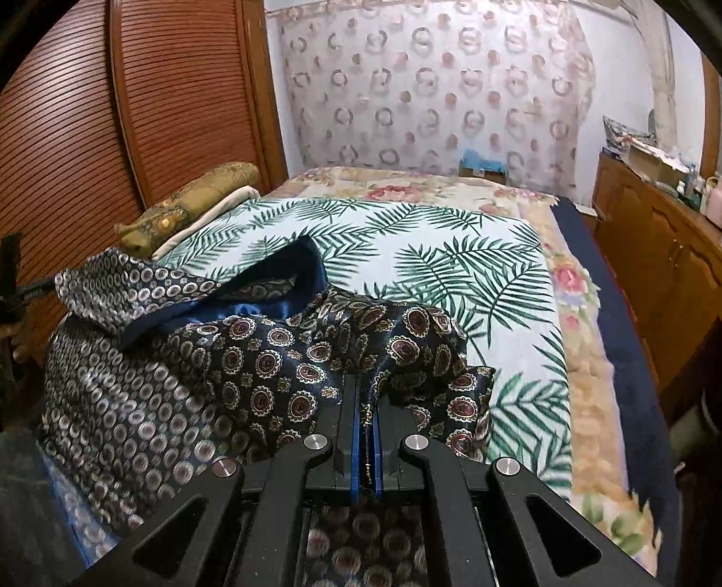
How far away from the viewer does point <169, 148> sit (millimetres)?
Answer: Maybe 811 millimetres.
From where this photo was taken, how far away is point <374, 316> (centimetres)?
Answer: I'd estimate 12.1 centimetres.
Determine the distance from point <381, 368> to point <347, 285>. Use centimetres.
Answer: 10.9 centimetres
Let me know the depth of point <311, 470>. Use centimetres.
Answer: About 6.6 centimetres.
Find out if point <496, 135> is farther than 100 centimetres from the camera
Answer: Yes.
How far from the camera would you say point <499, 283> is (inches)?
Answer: 7.8 inches or so.
